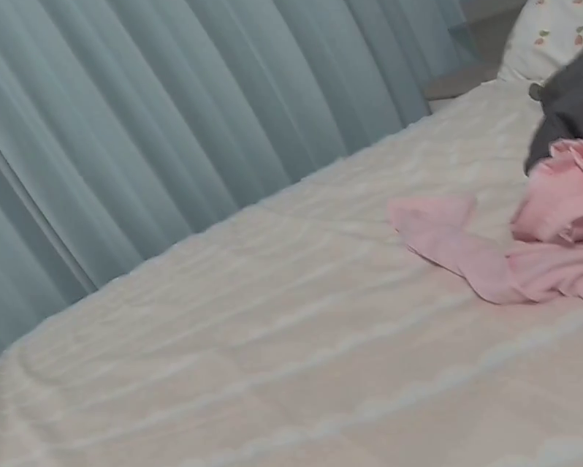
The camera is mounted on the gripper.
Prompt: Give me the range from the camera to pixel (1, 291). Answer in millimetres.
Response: Seen from the camera, pixel (1, 291) lies at a depth of 1144 millimetres.

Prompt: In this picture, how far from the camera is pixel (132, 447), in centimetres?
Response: Pixel (132, 447) appears at a camera distance of 28.6 centimetres.

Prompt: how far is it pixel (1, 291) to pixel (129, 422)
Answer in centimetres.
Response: The distance of pixel (1, 291) from pixel (129, 422) is about 122.5 centimetres.

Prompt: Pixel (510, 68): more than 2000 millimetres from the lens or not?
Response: Nope

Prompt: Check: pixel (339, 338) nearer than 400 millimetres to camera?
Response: Yep

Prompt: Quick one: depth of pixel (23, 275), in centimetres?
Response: From where the picture was taken, pixel (23, 275) is about 114.6 centimetres away.

